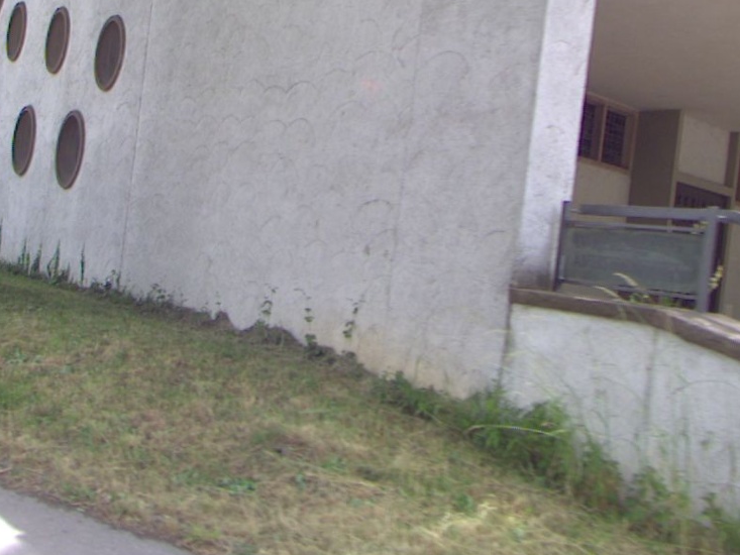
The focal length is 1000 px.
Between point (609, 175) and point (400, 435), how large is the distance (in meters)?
12.4

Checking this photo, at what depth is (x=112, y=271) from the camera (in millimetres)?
11020

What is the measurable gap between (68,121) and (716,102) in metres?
10.1

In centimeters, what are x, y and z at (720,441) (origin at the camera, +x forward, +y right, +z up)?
(476, 161, -73)

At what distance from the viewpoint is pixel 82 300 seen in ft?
33.7

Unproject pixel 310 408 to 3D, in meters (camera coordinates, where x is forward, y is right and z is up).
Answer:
(6.03, -0.37, -0.76)

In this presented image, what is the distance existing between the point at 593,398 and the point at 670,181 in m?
12.8

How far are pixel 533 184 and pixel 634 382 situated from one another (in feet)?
4.35

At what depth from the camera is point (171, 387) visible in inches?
245

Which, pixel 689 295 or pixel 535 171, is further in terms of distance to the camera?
pixel 535 171

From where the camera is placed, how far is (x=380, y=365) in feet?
23.1

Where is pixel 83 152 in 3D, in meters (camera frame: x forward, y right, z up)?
(12.10, -3.57, 1.49)

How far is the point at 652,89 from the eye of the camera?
1583 centimetres

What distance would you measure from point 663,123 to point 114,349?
13.0m

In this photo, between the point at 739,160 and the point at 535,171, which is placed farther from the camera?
the point at 739,160

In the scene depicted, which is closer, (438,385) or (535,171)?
(535,171)

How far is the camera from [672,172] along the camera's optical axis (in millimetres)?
17327

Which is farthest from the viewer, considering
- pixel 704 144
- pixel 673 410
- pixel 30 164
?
pixel 704 144

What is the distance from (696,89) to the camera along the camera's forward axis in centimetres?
1540

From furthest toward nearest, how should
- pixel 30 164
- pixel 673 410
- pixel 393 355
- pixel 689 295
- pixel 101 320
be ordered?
pixel 30 164 > pixel 101 320 > pixel 393 355 > pixel 689 295 > pixel 673 410

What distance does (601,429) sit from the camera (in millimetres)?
5277

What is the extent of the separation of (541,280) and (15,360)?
3468 millimetres

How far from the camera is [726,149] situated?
18.8 meters
